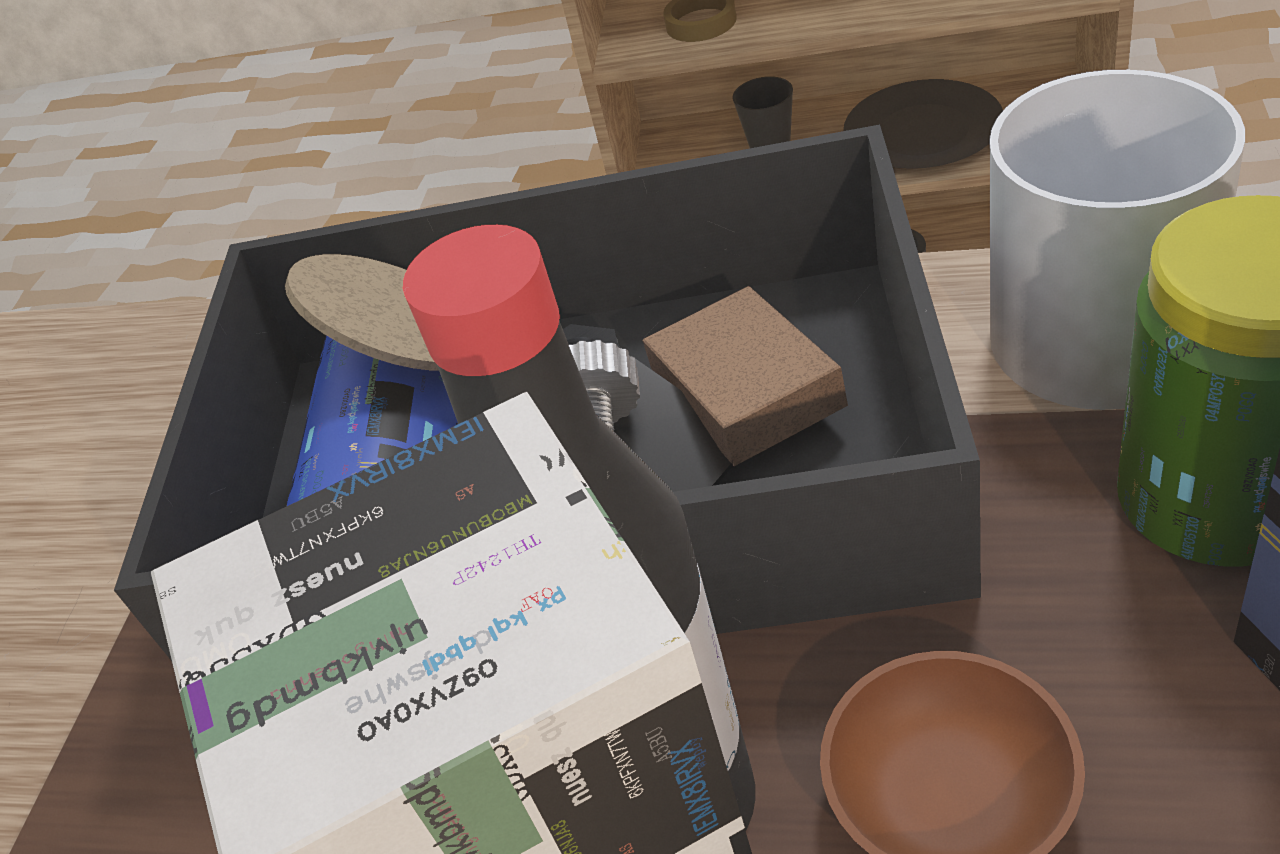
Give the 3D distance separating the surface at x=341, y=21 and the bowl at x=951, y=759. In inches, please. approximately 114.5 in
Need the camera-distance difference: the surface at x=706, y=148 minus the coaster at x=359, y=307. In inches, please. approximately 55.9 in
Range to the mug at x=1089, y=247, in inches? approximately 17.9 in
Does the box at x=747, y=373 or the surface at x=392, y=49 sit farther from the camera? the surface at x=392, y=49
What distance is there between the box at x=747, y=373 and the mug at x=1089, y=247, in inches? approximately 5.4 in
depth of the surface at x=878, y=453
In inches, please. approximately 20.1 in
